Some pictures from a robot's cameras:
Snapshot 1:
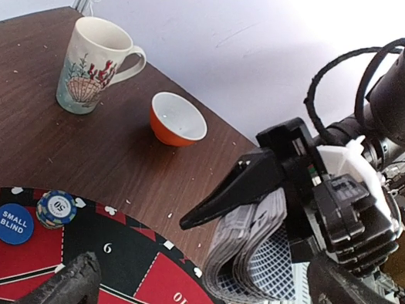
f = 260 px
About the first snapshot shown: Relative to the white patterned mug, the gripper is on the right.
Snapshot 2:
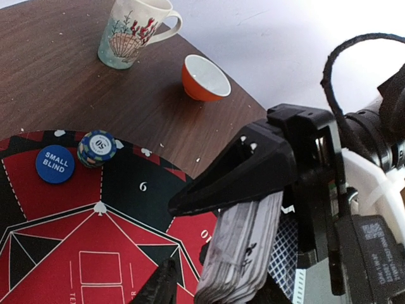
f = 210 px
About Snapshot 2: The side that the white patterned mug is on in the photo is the left.
